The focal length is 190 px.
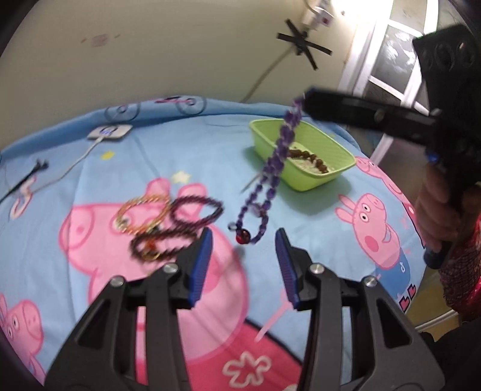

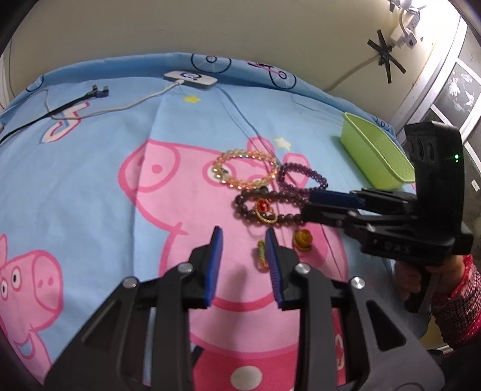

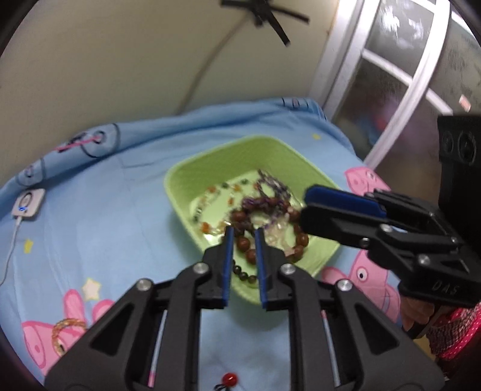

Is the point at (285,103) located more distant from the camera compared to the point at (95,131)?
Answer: yes
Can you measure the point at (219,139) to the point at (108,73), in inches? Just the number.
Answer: 9
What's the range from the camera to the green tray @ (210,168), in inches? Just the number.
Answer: 9
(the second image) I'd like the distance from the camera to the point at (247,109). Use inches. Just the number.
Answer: 11
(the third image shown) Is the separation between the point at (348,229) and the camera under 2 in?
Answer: no
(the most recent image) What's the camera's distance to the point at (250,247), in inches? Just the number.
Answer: 7
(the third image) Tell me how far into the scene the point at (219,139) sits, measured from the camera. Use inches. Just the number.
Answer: 12
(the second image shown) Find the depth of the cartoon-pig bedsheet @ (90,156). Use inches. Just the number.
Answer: 6
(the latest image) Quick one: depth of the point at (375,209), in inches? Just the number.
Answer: 4
